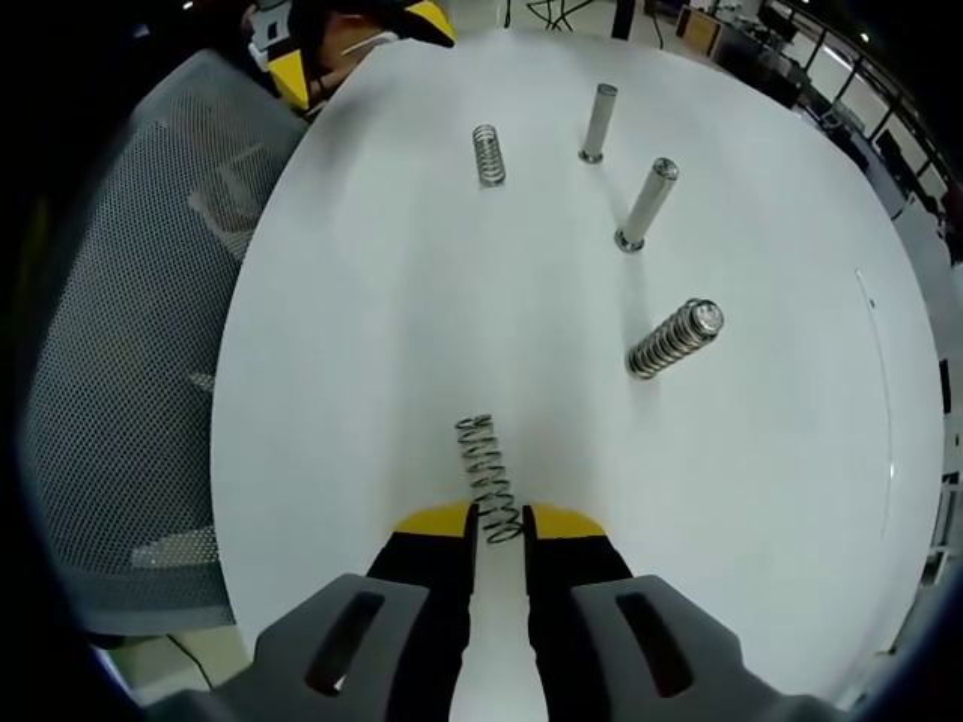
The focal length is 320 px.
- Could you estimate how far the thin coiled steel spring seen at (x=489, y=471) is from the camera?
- 12.8 cm
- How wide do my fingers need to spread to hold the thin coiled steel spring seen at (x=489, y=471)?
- 1.6 cm
